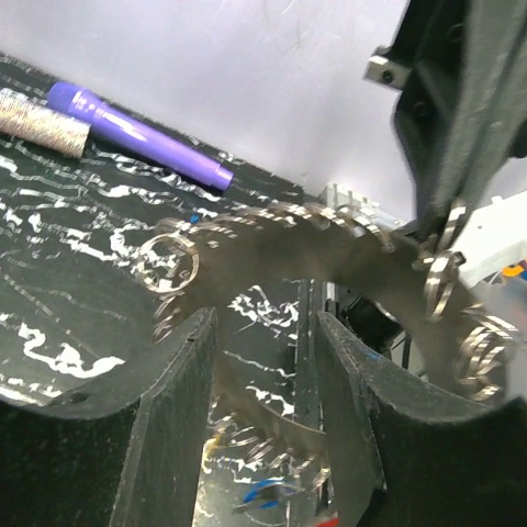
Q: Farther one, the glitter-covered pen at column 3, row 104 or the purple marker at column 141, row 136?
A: The purple marker
